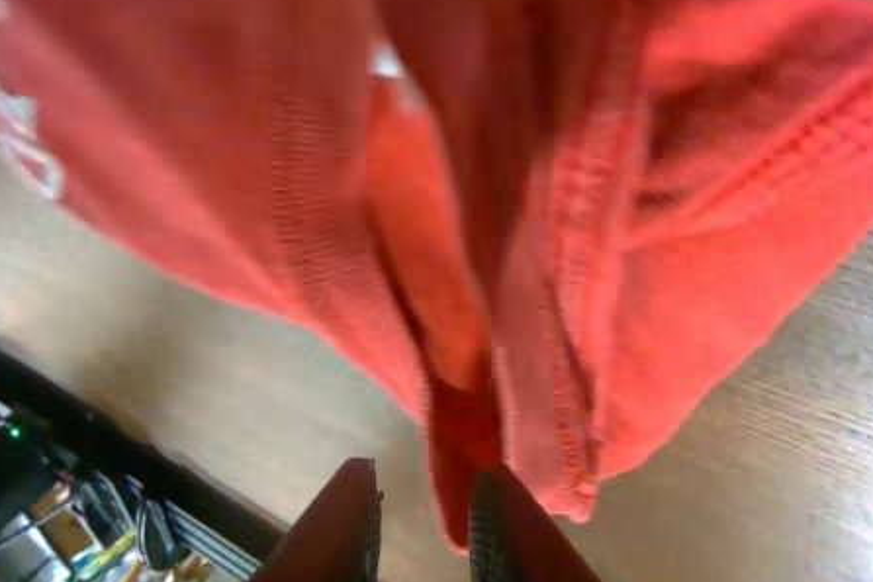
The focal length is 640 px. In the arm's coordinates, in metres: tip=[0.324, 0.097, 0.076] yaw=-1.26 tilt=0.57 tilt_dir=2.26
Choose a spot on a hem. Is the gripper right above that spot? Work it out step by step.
Hem: at (588, 261)
Where the gripper would land: (582, 257)
Gap right in the picture: about 0.002 m
Gap up in the picture: about -0.001 m
Picture right, in the arm's axes = (cos(yaw), sin(yaw)) = (cos(-1.26), sin(-1.26)) = (0.306, -0.952)
Picture up, in the arm's axes = (-sin(yaw), cos(yaw)) = (0.952, 0.306)
Move = gap right * picture right + gap up * picture up = 0.002 * (0.306, -0.952) + (-0.001) * (0.952, 0.306) = (0.000, -0.002) m
Goal = tip + move = (0.324, 0.097) + (0.000, -0.002) = (0.324, 0.095) m
Distance to move = sqrt(0.000^2 + (-0.002)^2) = 0.002 m
Lined up (within 0.02 m)? 0.002 < 0.02, so yes
